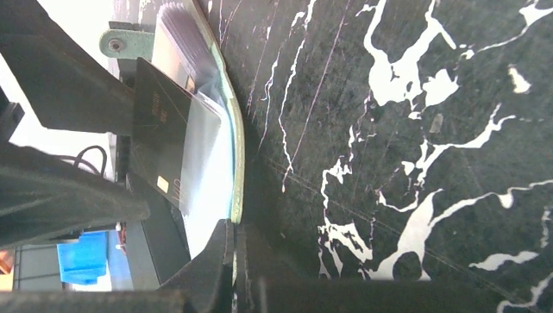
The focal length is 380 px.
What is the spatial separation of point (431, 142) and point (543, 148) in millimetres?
21

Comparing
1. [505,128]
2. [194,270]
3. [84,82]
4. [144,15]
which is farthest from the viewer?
[144,15]

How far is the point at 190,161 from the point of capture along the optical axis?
19.6cm

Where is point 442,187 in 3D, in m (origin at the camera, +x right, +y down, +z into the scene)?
(0.035, 0.007, 0.082)

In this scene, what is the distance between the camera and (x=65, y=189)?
150 mm

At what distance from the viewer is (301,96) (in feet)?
0.42

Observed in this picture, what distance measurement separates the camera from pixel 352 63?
0.10 meters

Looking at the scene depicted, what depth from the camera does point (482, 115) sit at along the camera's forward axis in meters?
0.07

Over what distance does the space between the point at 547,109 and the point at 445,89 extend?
0.063 ft

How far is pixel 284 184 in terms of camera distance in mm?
138

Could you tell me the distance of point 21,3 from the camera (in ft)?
0.54

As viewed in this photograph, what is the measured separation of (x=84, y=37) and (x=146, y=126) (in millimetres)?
554

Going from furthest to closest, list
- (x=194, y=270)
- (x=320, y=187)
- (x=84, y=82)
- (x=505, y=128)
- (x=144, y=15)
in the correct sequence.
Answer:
(x=144, y=15) > (x=84, y=82) > (x=320, y=187) > (x=194, y=270) > (x=505, y=128)

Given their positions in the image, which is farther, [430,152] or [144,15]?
[144,15]

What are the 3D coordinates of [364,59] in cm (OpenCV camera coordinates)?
(2.3, -2.5, 10.1)

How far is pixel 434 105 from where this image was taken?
8.3 cm

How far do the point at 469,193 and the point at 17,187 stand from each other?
162 millimetres

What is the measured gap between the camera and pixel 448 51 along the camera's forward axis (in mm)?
80

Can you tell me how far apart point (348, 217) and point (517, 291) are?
0.149 feet

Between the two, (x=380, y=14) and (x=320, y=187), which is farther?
(x=320, y=187)

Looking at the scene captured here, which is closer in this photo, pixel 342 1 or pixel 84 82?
pixel 342 1

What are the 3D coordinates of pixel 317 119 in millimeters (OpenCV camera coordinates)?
(12, -11, 120)

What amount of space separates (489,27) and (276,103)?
7.9 cm
